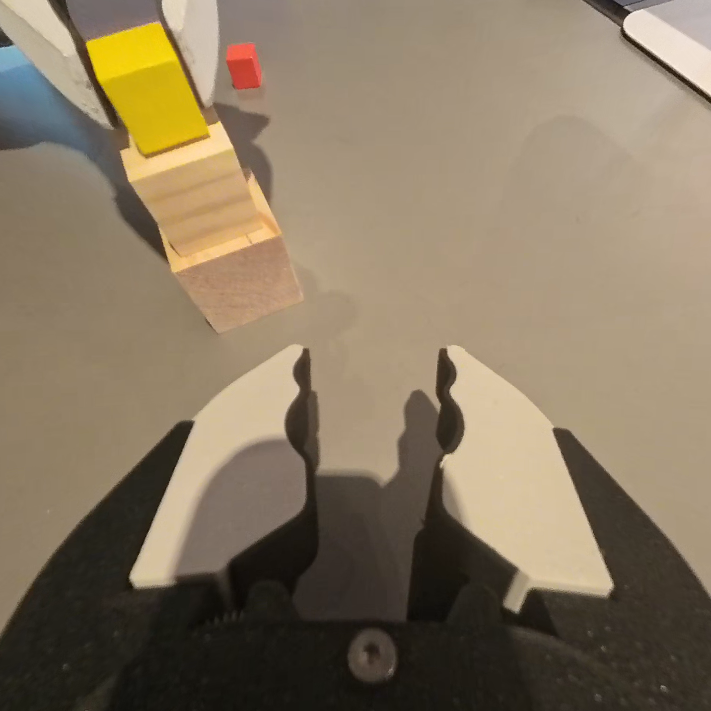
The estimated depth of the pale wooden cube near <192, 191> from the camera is 162 mm.
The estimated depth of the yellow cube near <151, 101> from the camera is 140 mm.
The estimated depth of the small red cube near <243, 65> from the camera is 321 mm.
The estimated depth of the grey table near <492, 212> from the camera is 250 mm.
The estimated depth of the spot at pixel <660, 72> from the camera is 304 mm.
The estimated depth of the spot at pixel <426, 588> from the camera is 154 mm.
